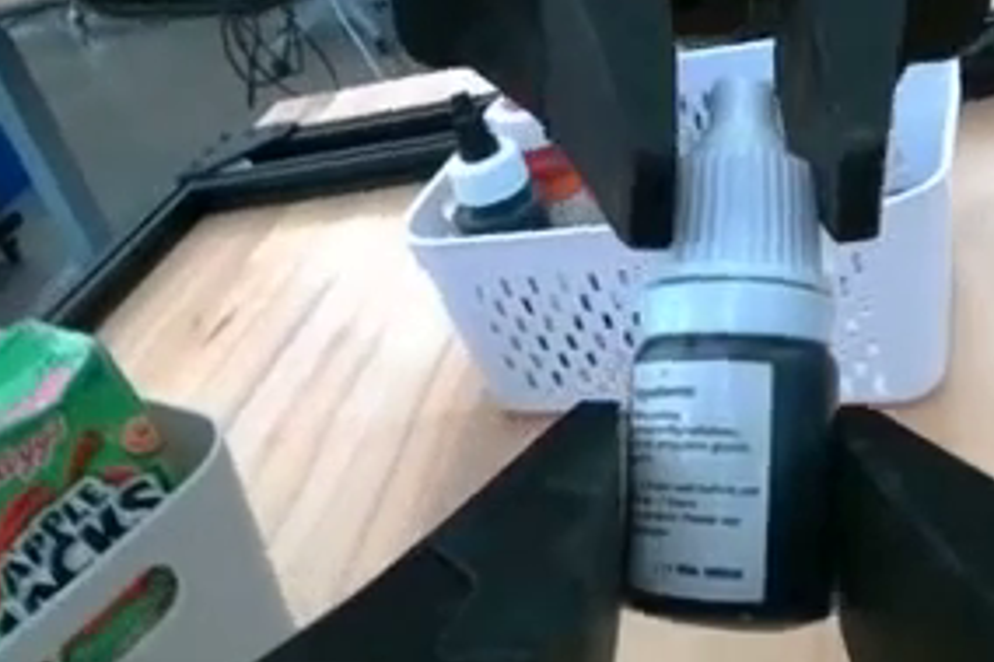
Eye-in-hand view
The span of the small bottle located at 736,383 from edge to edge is 1.7 centimeters.
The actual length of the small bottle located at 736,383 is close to 5.0 centimeters.
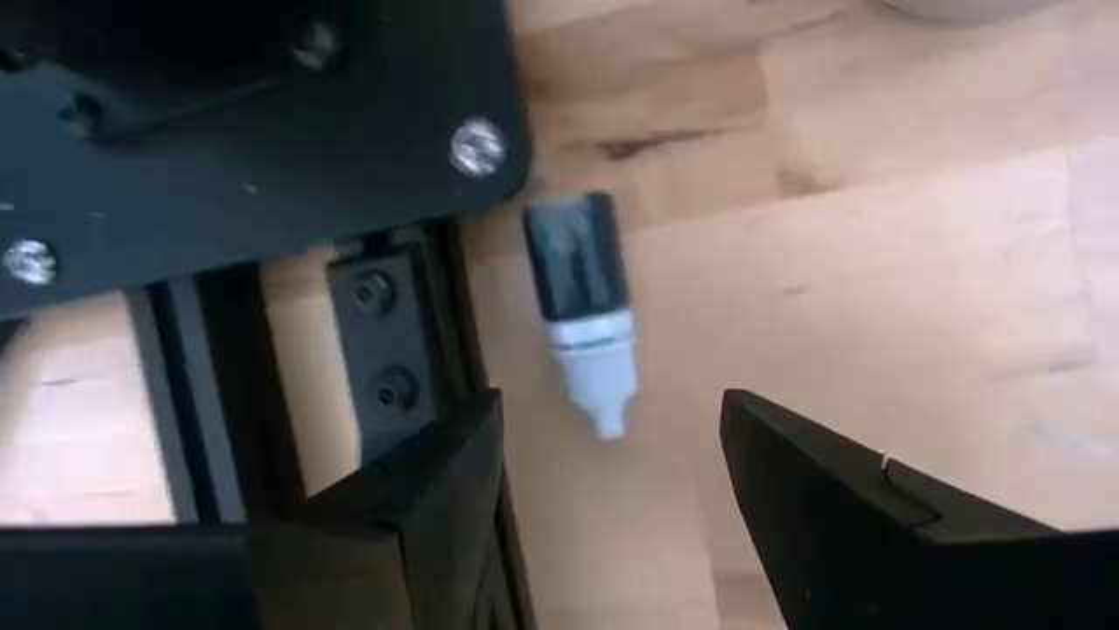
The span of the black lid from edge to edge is 1.8 centimeters.
